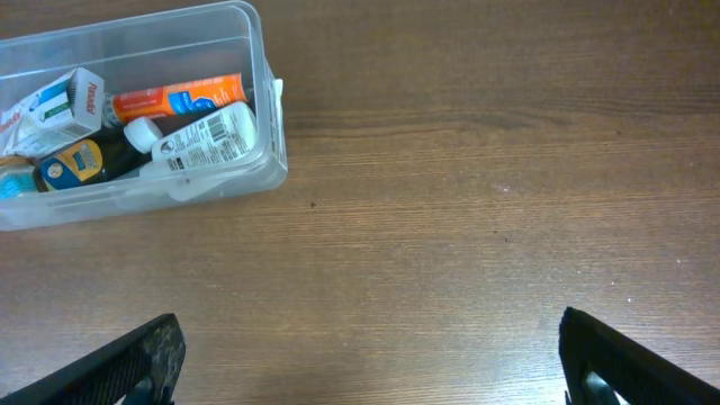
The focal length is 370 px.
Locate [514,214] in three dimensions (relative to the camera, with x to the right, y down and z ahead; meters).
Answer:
(0.142, 0.012, 0.327)

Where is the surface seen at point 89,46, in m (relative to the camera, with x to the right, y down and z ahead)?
(-0.217, -0.125, 0.294)

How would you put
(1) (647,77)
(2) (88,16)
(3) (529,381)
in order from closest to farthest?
(3) (529,381), (1) (647,77), (2) (88,16)

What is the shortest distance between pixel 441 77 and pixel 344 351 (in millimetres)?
273

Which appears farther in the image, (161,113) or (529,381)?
(161,113)

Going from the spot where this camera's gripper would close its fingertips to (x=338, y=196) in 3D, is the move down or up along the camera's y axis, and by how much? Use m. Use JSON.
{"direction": "up", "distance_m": 0.039}

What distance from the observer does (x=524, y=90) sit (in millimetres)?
350

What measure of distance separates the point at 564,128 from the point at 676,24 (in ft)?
0.517

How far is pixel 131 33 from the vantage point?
0.287m

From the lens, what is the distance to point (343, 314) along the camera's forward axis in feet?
1.051

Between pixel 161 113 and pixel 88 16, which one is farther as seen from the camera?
pixel 88 16

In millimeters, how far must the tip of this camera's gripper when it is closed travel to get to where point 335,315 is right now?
236

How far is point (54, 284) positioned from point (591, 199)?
19.91 inches

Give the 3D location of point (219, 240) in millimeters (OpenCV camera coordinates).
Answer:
(-128, 37, 342)

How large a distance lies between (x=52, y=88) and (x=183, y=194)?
0.457 ft

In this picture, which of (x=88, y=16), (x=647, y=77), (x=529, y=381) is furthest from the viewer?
(x=88, y=16)

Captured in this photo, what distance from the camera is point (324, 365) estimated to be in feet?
1.027

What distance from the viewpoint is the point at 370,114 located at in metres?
0.356

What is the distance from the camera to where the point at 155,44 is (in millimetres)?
301

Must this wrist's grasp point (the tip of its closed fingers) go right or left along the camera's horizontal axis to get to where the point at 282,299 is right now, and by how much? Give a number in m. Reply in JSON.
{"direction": "left", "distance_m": 0.066}

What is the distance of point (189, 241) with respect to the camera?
0.344 meters

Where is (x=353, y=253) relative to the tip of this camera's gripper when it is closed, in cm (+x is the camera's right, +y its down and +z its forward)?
(-0.2, 1.3, 23.6)

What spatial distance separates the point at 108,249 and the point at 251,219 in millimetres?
143

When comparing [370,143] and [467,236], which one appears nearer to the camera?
[467,236]

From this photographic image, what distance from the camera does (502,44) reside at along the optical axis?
0.362m

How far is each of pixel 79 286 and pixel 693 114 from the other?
1.957 ft

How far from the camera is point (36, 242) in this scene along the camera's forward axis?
355 mm
